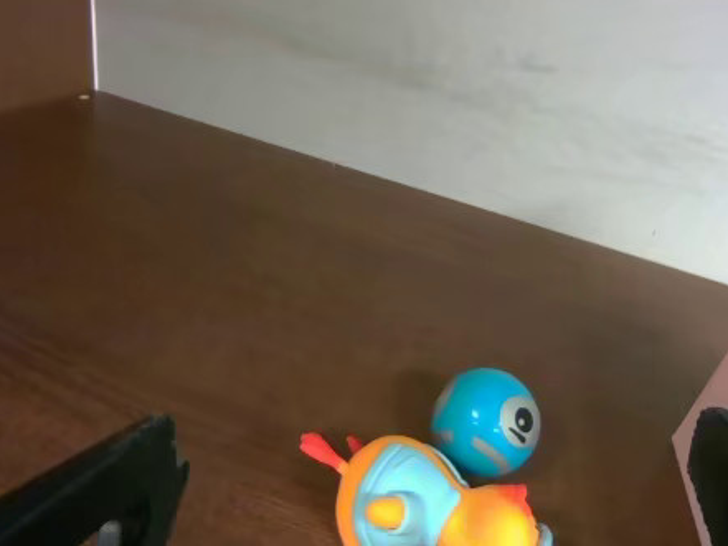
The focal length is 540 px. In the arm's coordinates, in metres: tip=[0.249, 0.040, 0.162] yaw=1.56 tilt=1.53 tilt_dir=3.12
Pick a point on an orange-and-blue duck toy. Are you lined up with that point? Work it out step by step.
Orange-and-blue duck toy: at (410, 505)
Going straight down, the gripper lands: below the image
Offset right in the image ≈ 0.017 m
Offset up in the image ≈ 0.075 m
Image right, in the arm's axes = (cos(yaw), sin(yaw)) = (cos(1.56), sin(1.56)) = (0.011, 1.000)
Image up, in the arm's axes = (-sin(yaw), cos(yaw)) = (-1.000, 0.011)
Move = offset right * image right + offset up * image up = 0.017 * (0.011, 1.000) + 0.075 * (-1.000, 0.011) = (-0.075, 0.018) m
New position = tip + move = (0.249, 0.040) + (-0.075, 0.018) = (0.174, 0.058) m
Distance to move = sqrt((-0.075)^2 + 0.018^2) = 0.077 m
Lined up (within 0.02 m)? 0.077 >= 0.02, so no
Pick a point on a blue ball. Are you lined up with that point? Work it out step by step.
Blue ball: at (486, 413)
Going straight down, the gripper lands: below the image
Offset right in the image ≈ 0.052 m
Offset up in the image ≈ 0.132 m
Image right, in the arm's axes = (cos(yaw), sin(yaw)) = (cos(1.56), sin(1.56)) = (0.011, 1.000)
Image up, in the arm's axes = (-sin(yaw), cos(yaw)) = (-1.000, 0.011)
Move = offset right * image right + offset up * image up = 0.052 * (0.011, 1.000) + 0.132 * (-1.000, 0.011) = (-0.131, 0.053) m
New position = tip + move = (0.249, 0.040) + (-0.131, 0.053) = (0.118, 0.093) m
Distance to move = sqrt((-0.131)^2 + 0.053^2) = 0.141 m
Lined up (within 0.02 m)? 0.141 >= 0.02, so no
